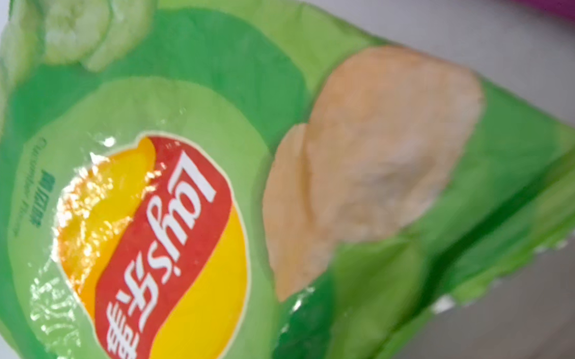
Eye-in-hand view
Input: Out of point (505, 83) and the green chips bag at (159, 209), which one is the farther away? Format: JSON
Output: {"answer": "green chips bag at (159, 209)"}
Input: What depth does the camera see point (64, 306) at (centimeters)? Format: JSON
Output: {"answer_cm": 13.7}
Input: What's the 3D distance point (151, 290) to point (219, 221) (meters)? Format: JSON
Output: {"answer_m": 0.036}
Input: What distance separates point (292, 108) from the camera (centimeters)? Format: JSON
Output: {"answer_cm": 9.9}
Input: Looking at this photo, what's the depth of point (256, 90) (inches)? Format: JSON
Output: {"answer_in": 4.1}
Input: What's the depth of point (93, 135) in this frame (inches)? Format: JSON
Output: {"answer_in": 5.2}
